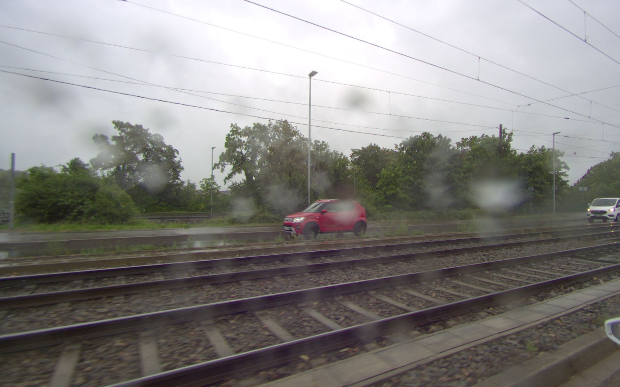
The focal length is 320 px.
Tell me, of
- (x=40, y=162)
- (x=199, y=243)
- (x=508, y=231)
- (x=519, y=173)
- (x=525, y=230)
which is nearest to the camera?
(x=199, y=243)

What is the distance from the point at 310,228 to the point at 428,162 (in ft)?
51.5

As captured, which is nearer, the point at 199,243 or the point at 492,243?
the point at 199,243

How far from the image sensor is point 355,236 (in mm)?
11444

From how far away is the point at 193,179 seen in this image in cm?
3783

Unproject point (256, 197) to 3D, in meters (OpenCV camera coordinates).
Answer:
(-7.57, 0.23, 43.45)

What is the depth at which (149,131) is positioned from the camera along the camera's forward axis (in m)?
34.4

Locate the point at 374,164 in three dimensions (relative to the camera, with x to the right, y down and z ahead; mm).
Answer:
(12294, -5827, 62650)

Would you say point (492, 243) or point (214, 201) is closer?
point (492, 243)

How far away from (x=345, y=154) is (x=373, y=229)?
146 ft

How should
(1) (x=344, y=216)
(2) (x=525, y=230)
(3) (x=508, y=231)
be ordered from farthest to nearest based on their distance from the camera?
(3) (x=508, y=231), (2) (x=525, y=230), (1) (x=344, y=216)

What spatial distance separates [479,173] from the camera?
38696mm

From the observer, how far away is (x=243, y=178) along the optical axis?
5056 cm

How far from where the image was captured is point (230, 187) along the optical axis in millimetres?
44512

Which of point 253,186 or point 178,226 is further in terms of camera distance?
point 253,186

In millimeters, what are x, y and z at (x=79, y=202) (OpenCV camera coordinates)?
(-11842, 311, 16154)

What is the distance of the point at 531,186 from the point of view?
3960 cm

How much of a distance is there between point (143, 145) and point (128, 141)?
1.68 metres

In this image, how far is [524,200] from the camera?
135 ft

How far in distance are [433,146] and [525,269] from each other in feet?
63.2

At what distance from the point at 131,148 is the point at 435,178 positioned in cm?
3207

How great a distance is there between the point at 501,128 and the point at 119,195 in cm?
4624

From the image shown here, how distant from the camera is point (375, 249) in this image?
944 centimetres
